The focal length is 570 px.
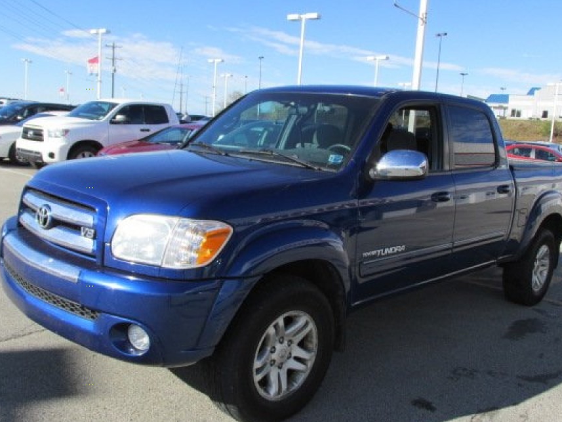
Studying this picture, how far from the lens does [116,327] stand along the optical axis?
8.79ft

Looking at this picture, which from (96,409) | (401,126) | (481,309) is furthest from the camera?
(481,309)

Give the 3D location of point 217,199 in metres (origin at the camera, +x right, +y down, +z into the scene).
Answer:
(-0.31, -0.05, 2.77)

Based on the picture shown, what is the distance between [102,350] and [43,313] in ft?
1.43

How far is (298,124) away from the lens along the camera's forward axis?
4.01m

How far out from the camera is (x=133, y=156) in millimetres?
3756

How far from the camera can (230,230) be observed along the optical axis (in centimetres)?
273

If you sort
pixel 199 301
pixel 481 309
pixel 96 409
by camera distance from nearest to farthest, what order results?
pixel 199 301 → pixel 96 409 → pixel 481 309

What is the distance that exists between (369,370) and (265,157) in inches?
64.4

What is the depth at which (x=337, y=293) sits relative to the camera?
132 inches

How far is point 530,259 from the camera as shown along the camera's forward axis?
546 centimetres

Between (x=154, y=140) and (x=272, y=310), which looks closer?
(x=272, y=310)

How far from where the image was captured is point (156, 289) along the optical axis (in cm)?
259

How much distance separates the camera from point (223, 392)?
2.86 meters

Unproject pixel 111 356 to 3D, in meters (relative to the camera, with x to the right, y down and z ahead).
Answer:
(-0.81, 0.69, 2.73)

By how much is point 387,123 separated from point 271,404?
195cm

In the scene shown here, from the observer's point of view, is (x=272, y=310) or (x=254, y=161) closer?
(x=272, y=310)

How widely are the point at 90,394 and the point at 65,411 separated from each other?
0.22 m

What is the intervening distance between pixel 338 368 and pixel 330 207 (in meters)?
1.32

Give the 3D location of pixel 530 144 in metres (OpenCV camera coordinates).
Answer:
(8.93, -2.37, 20.13)

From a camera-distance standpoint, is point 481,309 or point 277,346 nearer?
point 277,346

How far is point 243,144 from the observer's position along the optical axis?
13.2 feet

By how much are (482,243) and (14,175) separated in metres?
11.4
